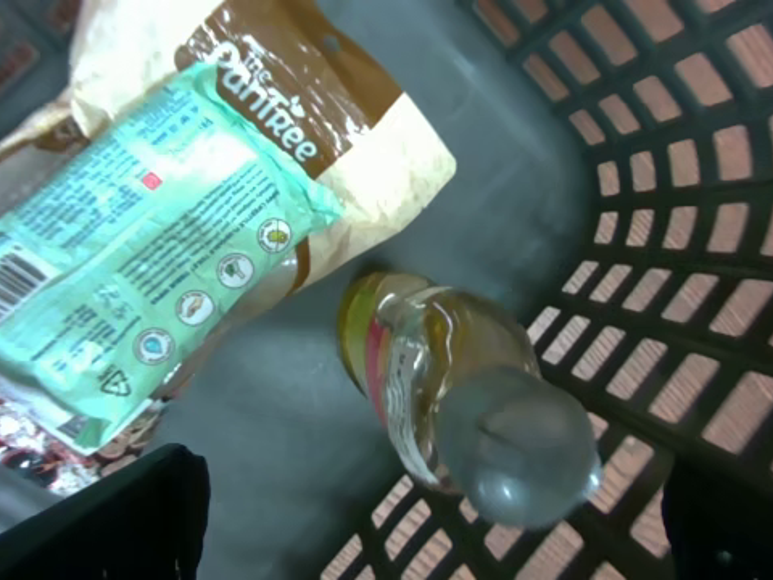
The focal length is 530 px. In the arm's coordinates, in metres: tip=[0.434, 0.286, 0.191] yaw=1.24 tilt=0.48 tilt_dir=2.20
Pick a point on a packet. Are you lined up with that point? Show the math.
Packet: pixel (95, 282)
Spot straight below the gripper: (370, 398)
Gap right in the image ~ -0.084 m
Gap up in the image ~ 0.030 m
Image right, in the arm's axes = (cos(yaw), sin(yaw)) = (cos(1.24), sin(1.24)) = (0.325, 0.946)
Image up, in the arm's axes = (-sin(yaw), cos(yaw)) = (-0.946, 0.325)
Move = gap right * image right + gap up * image up = -0.084 * (0.325, 0.946) + 0.030 * (-0.946, 0.325) = (-0.056, -0.070) m
Goal = tip + move = (0.434, 0.286) + (-0.056, -0.070) = (0.378, 0.216) m
Distance to move = sqrt((-0.056)**2 + (-0.070)**2) = 0.090 m
Lined up (within 0.02 m)? 0.090 >= 0.02, so no
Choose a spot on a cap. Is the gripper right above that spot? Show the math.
Cap: pixel (514, 437)
Spot straight below the gripper: (370, 398)
Gap right in the image ~ 0.018 m
Gap up in the image ~ 0.005 m, after correcting for the viewing angle (in raw pixels, the point is below the landing spot)
Image right, in the arm's axes = (cos(yaw), sin(yaw)) = (cos(1.24), sin(1.24)) = (0.325, 0.946)
Image up, in the arm's axes = (-sin(yaw), cos(yaw)) = (-0.946, 0.325)
Move = gap right * image right + gap up * image up = 0.018 * (0.325, 0.946) + 0.005 * (-0.946, 0.325) = (0.001, 0.019) m
Goal = tip + move = (0.434, 0.286) + (0.001, 0.019) = (0.435, 0.305) m
Distance to move = sqrt(0.001**2 + 0.019**2) = 0.019 m
Lined up (within 0.02 m)? 0.019 < 0.02, so yes
